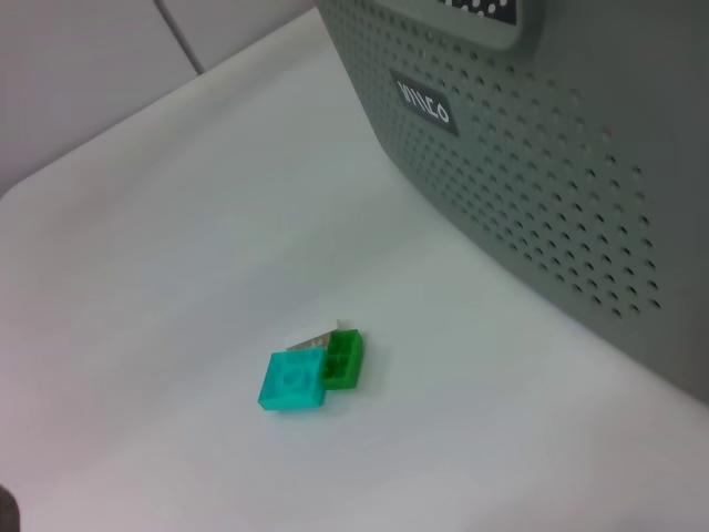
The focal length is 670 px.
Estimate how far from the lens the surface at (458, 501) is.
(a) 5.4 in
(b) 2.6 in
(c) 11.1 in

c

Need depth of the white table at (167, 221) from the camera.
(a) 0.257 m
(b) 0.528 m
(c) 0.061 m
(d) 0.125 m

b

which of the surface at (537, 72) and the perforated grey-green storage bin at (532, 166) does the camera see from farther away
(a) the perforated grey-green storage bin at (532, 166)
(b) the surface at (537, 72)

a

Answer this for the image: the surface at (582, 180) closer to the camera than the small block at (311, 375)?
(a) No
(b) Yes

b

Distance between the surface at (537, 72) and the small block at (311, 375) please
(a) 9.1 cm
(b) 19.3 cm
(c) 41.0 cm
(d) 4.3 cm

b

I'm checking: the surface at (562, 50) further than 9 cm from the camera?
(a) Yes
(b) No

a

